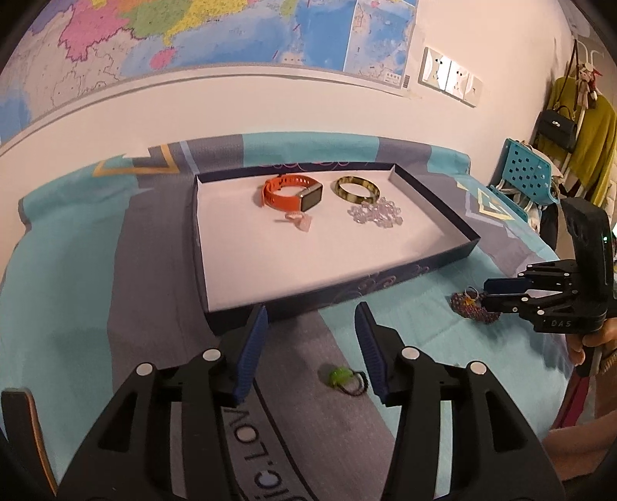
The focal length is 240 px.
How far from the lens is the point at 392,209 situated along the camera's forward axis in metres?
0.291

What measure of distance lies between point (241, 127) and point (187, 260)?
229 millimetres

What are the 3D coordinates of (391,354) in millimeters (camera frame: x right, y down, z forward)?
(28, 36, 72)

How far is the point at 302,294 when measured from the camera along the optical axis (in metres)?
0.148

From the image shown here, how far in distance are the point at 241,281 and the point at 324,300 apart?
67mm

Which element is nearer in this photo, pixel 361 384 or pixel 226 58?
pixel 361 384

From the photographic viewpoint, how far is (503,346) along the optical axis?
0.161m

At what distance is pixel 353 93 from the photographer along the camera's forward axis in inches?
13.33

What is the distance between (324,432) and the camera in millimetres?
111

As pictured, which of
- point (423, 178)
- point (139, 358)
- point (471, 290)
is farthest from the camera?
point (423, 178)

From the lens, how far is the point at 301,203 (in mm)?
246

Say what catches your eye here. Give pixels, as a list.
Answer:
- purple beaded bracelet [472,306]
- green-stone ring [341,378]
- bedspread [69,308]

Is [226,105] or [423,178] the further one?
[423,178]

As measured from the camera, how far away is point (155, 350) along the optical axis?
0.418ft

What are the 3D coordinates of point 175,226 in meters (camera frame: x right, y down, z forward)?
(-0.139, -0.024, 0.216)

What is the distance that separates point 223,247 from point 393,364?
177 mm

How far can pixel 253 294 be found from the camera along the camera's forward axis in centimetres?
17.5

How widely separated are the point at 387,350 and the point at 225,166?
0.330 meters
